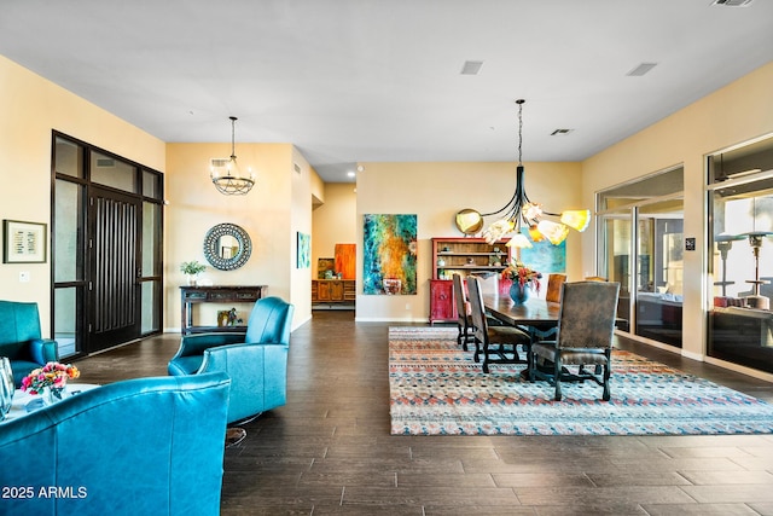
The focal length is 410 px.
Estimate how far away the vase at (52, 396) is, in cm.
205.5
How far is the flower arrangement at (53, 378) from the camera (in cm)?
204.1
